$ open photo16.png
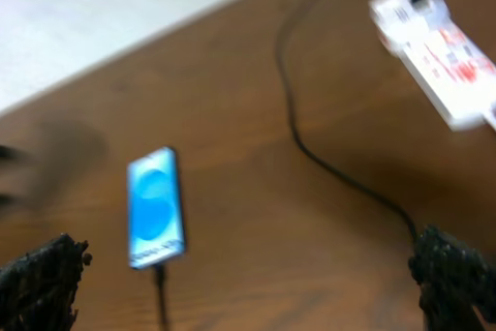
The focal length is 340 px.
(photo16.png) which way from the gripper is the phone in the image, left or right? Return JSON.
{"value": "left"}

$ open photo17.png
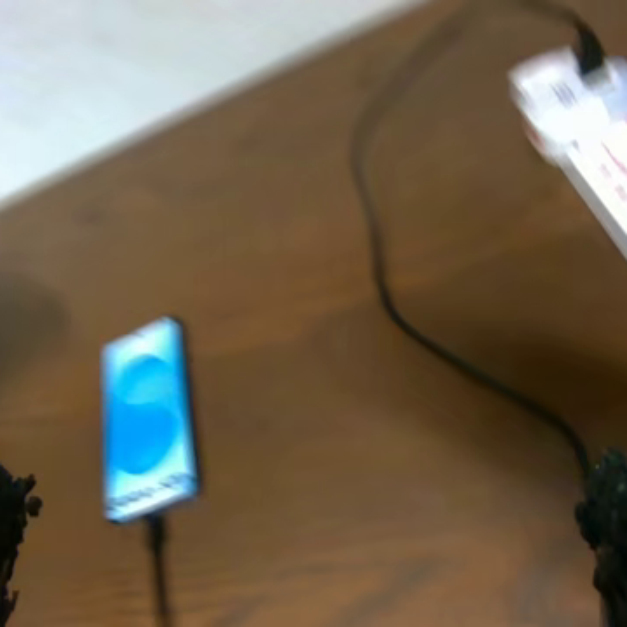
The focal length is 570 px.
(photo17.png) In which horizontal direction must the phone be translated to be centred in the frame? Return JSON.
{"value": "right"}

